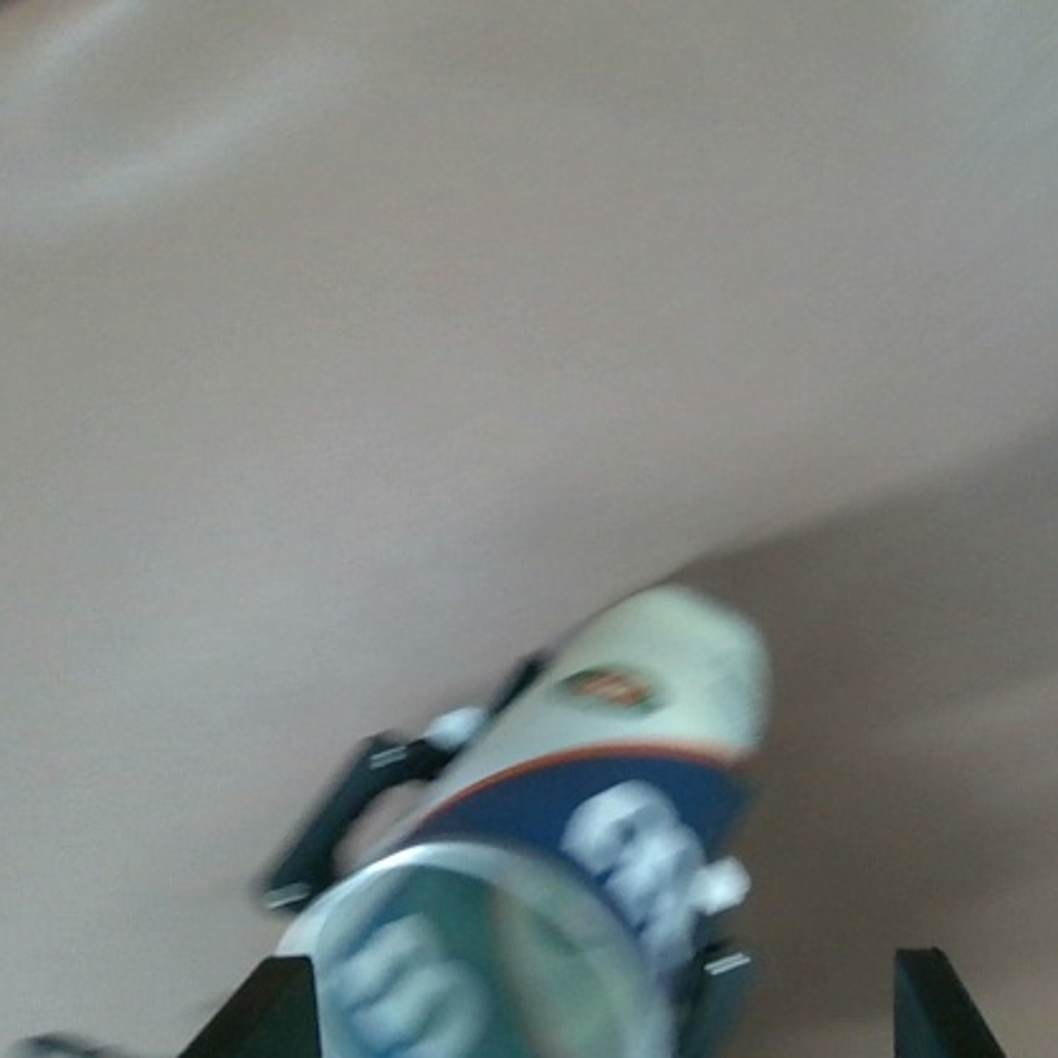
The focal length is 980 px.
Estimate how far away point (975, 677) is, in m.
0.36
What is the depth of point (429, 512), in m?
0.38
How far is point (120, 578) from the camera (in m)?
0.41
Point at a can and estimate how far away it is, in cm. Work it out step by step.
Position in the image: (504, 960)
Edges: (444, 776), (676, 1002)
Size in pixels = sqrt((676 - 444)**2 + (1002 - 776)**2) = 324 px
Real size ~ 7.0 cm
Distance from the camera = focal length * real size / size in pixels = 980 * 7.0 / 324 = 21.2 cm
